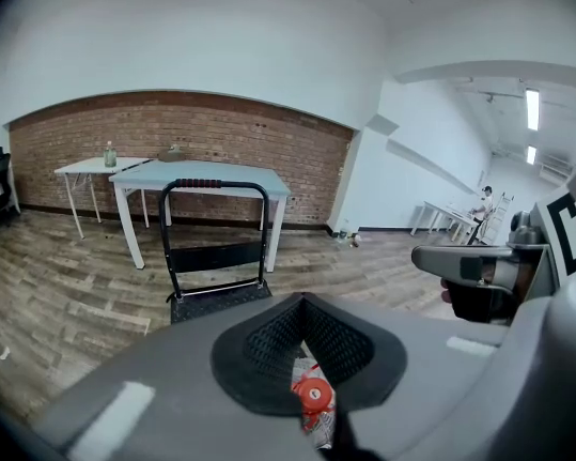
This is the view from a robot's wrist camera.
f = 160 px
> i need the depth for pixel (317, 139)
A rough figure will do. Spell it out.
five feet
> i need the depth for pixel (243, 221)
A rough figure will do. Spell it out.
six feet
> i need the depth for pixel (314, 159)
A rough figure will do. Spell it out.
six feet
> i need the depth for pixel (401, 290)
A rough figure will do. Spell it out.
five feet
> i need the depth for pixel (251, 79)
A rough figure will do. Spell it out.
three feet
